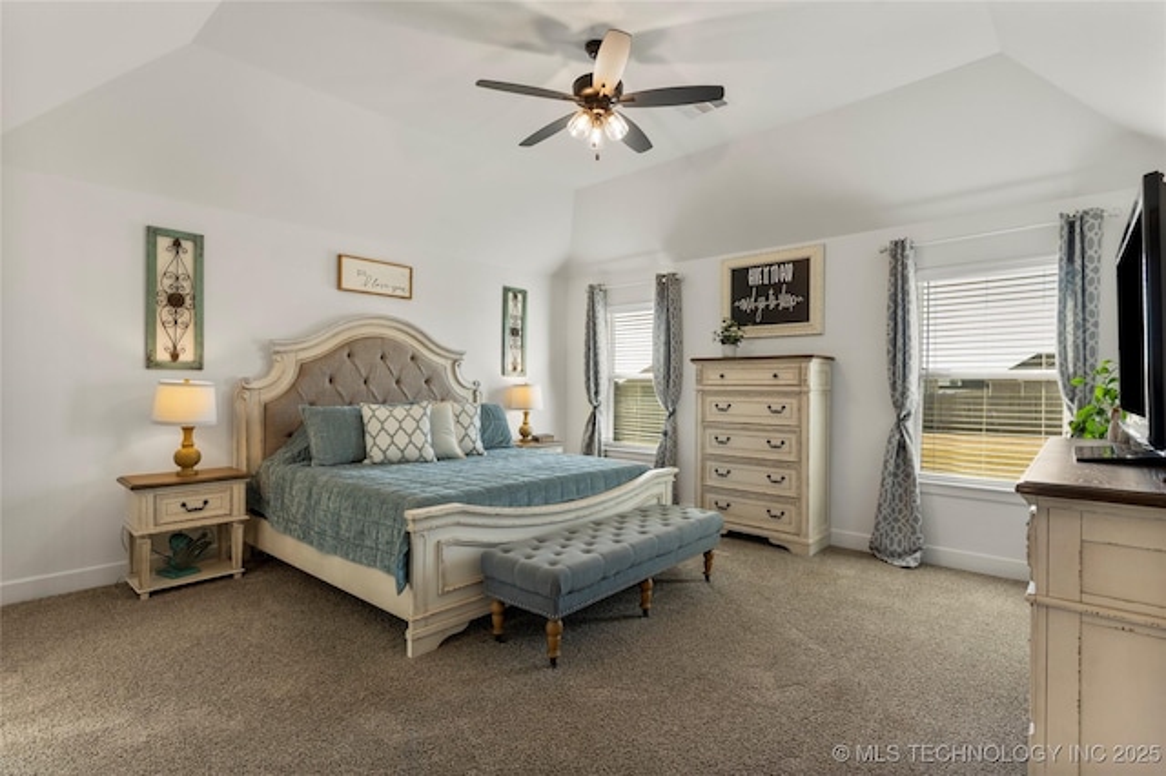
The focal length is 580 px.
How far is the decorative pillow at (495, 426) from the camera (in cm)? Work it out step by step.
Endpoints: (496, 403), (496, 449)
Real size ≈ 40.0 cm
Size in the image = 449 - 403 = 46 px
Distance from the camera = focal length * real size / size in the image = 580 * 40.0 / 46 = 504.3 cm
